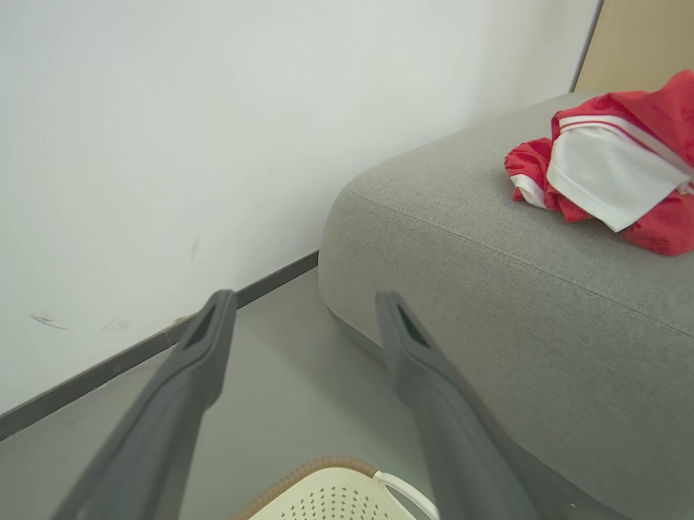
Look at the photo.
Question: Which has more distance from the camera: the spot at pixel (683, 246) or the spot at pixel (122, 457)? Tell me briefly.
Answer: The spot at pixel (683, 246), it's more distant.

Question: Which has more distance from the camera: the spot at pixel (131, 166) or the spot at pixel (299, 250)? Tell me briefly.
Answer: The spot at pixel (299, 250), it's more distant.

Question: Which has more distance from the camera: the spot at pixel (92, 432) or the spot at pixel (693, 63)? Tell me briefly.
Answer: The spot at pixel (693, 63), it's more distant.

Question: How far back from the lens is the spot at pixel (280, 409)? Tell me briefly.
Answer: Estimated at 61.4 cm.

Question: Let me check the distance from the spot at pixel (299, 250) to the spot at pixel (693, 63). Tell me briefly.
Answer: Approximately 163.2 cm.

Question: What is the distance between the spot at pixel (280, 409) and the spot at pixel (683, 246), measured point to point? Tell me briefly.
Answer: Roughly 57.7 cm.

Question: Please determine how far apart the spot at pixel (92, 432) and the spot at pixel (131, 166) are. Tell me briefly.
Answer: Approximately 45.3 cm.

